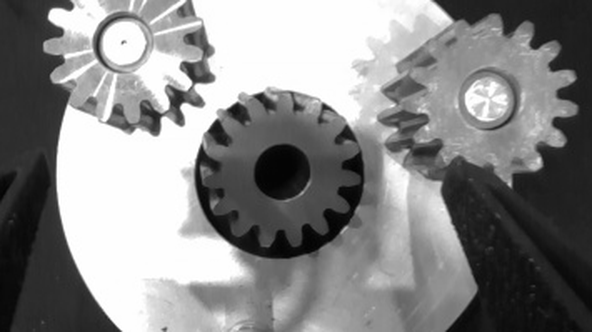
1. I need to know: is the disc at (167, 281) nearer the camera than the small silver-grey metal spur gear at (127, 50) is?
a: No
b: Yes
a: No
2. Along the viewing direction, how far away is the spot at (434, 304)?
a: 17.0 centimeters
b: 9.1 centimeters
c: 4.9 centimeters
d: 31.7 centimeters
a: 17.0 centimeters
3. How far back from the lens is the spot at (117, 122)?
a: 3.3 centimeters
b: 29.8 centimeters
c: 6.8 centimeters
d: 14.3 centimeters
d: 14.3 centimeters
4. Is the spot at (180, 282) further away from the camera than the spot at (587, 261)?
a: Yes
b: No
a: Yes
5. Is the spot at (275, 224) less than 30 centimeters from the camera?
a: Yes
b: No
a: Yes
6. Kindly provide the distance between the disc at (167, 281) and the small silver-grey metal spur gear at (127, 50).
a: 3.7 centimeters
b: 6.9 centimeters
b: 6.9 centimeters
